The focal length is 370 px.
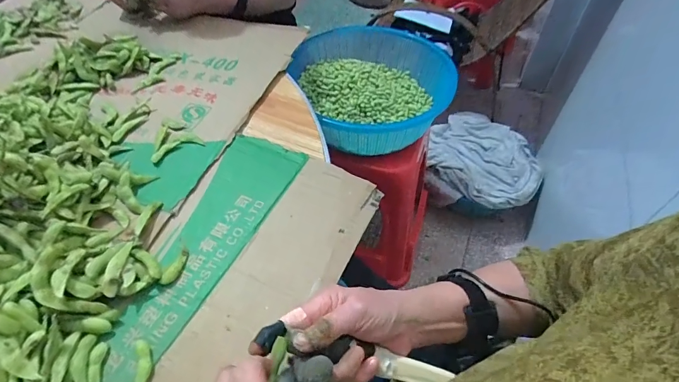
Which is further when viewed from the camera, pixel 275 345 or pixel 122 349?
pixel 122 349

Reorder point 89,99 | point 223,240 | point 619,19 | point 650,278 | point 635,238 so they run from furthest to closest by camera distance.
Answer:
point 619,19, point 89,99, point 223,240, point 635,238, point 650,278

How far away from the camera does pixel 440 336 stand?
1.179 ft

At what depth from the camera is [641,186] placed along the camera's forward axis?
130.6 centimetres

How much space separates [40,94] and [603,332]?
761mm

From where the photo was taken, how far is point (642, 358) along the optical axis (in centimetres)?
19.5

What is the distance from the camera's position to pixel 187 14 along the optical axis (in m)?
0.78

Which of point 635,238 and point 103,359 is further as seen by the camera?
point 103,359

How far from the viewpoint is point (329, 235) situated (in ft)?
1.48

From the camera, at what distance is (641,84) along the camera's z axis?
1269 millimetres

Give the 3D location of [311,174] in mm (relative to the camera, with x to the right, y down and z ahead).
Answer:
(-38, -22, 502)

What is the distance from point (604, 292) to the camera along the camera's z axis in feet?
0.87

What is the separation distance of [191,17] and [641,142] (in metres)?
1.47

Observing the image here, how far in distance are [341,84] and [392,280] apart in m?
0.64

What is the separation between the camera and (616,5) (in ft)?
5.08

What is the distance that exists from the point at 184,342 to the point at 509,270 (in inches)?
13.33

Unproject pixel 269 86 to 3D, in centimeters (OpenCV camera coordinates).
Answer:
(-11.8, -17.7, 63.4)

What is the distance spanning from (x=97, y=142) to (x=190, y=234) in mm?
218

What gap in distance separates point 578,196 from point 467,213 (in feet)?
1.32

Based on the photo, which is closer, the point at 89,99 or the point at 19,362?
the point at 19,362

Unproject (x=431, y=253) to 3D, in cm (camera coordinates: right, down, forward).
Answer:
(31.9, 21.7, 129.2)

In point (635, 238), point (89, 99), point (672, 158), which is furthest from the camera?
point (672, 158)

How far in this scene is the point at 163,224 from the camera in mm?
454
